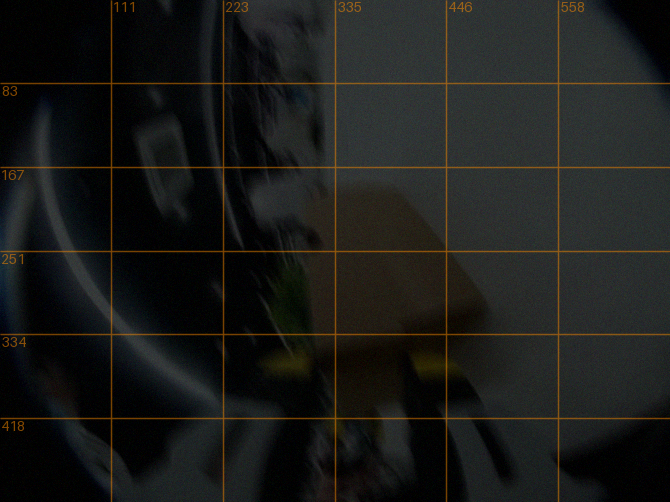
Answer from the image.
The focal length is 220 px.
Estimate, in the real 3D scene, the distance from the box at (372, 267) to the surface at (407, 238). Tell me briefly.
approx 0.038m
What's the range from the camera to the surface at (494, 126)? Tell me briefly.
0.089m from the camera.
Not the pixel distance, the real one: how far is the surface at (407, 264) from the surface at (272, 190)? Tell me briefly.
Close to 6.083m.
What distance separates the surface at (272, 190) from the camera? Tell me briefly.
Close to 5.522m.
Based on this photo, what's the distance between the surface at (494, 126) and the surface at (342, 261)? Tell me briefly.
About 0.124m apart.
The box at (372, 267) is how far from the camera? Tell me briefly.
Close to 0.133m.
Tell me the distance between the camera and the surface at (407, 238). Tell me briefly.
Looks like 0.152m.
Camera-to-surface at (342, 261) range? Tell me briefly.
It's about 0.137m away.
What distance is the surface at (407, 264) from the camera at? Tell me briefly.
Somewhere near 0.134m.
